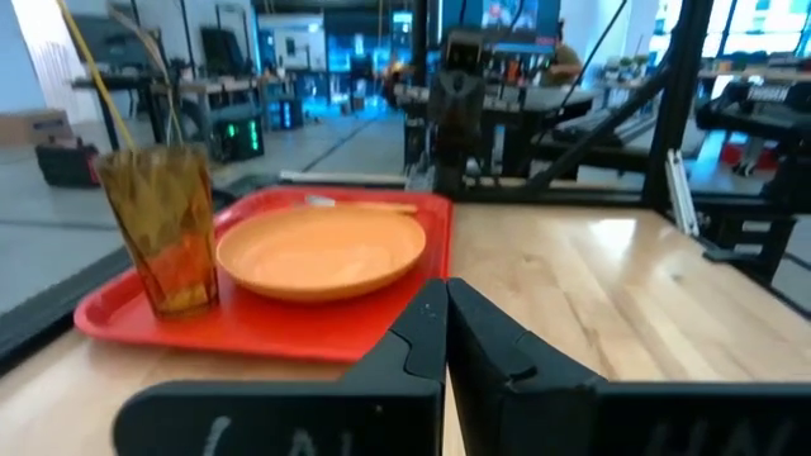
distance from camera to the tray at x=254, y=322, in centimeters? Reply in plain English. From where the picture was taken, the tray at x=254, y=322 is about 39.7 centimeters away.
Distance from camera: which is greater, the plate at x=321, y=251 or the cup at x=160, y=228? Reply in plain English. Between the cup at x=160, y=228 and the plate at x=321, y=251, the one that lies farther from the camera is the plate.
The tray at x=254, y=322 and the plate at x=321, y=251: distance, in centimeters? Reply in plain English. The tray at x=254, y=322 and the plate at x=321, y=251 are 15.4 centimeters apart.
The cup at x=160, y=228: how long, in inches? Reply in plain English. The longest side of the cup at x=160, y=228 is approximately 6.3 inches.
